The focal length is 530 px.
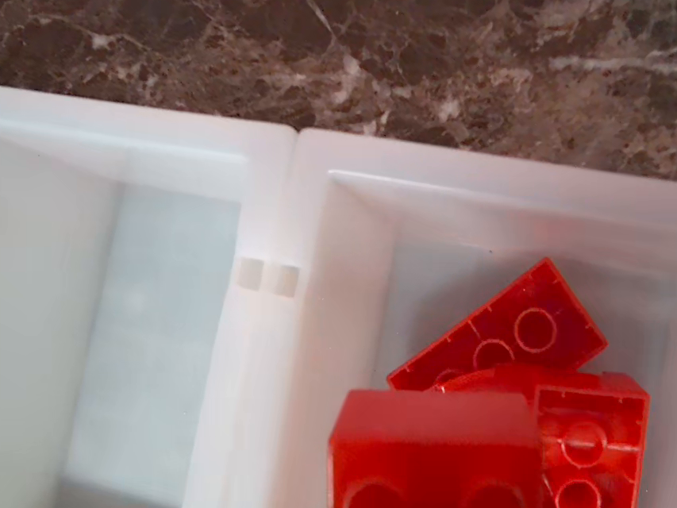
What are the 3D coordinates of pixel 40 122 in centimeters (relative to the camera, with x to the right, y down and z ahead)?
(-7.8, -3.3, 16.0)

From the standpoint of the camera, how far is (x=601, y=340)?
0.499 ft

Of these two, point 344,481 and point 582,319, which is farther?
point 582,319

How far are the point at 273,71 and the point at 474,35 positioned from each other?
83 mm

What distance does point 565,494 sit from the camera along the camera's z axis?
5.71 inches

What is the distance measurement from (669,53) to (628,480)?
138 mm

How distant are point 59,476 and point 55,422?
0.023 meters

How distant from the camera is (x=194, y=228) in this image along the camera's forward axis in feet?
0.750

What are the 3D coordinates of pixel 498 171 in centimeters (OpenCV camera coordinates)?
(3.7, -1.7, 11.6)

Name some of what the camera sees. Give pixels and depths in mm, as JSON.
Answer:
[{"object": "red brick", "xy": [432, 465], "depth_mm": 72}]

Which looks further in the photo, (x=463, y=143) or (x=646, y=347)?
(x=463, y=143)

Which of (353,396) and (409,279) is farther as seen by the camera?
(409,279)

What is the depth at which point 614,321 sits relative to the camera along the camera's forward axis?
0.172m

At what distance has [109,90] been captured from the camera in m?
0.252

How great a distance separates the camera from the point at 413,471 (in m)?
0.073

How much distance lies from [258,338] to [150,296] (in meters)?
0.115

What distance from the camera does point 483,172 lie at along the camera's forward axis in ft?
0.385

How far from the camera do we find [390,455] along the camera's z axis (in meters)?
0.074
